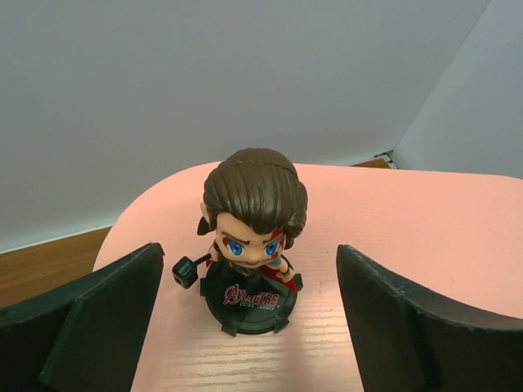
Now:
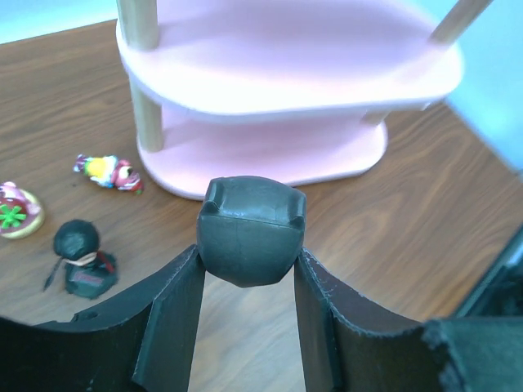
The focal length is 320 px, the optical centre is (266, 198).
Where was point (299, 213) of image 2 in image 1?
moved
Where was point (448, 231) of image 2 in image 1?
out of view
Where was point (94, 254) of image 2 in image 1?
out of view
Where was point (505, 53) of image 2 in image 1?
out of view
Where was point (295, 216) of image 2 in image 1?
moved
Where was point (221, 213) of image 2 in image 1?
moved
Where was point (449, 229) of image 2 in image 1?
out of view
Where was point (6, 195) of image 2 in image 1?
out of view
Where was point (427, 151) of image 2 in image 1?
out of view
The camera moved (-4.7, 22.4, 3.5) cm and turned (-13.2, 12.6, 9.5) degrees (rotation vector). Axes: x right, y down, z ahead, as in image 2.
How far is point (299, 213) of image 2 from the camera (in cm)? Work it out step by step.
In image 1: it moved, so can't triangulate
Depth by eye ≈ 11.7 cm
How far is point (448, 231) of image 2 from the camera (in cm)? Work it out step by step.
In image 1: out of view, so can't triangulate
Depth by eye ≈ 52.2 cm
